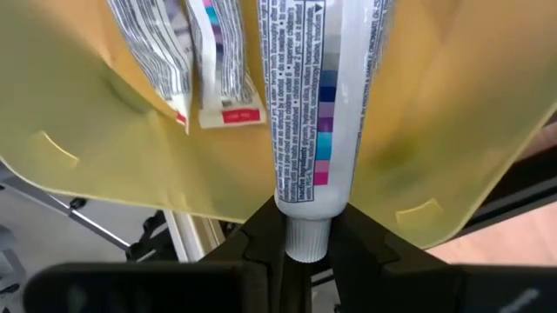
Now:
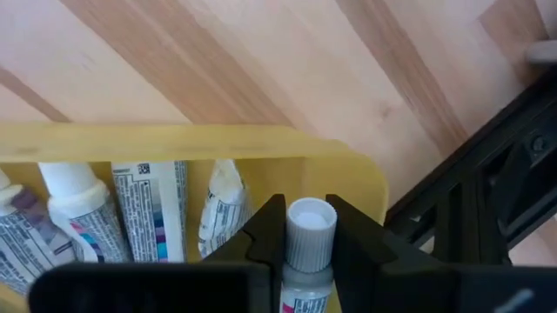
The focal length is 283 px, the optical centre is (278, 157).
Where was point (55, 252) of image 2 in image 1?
[176, 33]
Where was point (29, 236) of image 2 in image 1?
[155, 4]
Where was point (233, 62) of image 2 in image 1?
out of view
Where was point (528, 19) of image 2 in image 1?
out of view
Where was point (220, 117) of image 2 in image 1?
out of view
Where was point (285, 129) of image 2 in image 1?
out of view
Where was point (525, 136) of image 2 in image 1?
out of view
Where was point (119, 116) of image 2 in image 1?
out of view
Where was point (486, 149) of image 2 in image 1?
out of view
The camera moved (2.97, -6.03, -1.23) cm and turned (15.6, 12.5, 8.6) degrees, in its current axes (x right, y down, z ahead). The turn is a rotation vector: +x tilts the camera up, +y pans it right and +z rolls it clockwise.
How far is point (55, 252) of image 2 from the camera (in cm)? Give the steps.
Match in image 1: (176, 33)
Lens distortion: small
With the camera's turn undone = (176, 33) rotated by (-15.6, -12.5, -8.6) degrees = (97, 130)
Shift in y = 130 - 252 = -122 px
Pixels from centre = 130 - 157 = -27 px
Depth = (focal length * move down - pixels from centre * move ahead) / shift = (283 * (-6.03) - (-27) * (-1.23)) / (-122) = (-1706.49 - 33.21) / (-122) = -1739.7 / (-122) = 14.3 cm
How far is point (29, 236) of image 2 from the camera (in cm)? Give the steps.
Match in image 1: (155, 4)
Lens distortion: small
With the camera's turn undone = (155, 4) rotated by (-15.6, -12.5, -8.6) degrees = (72, 104)
Shift in y = 104 - 236 = -132 px
Pixels from centre = 104 - 157 = -53 px
Depth = (focal length * move down - pixels from centre * move ahead) / shift = (283 * (-6.03) - (-53) * (-1.23)) / (-132) = (-1706.49 - 65.19) / (-132) = -1771.68 / (-132) = 13.4 cm
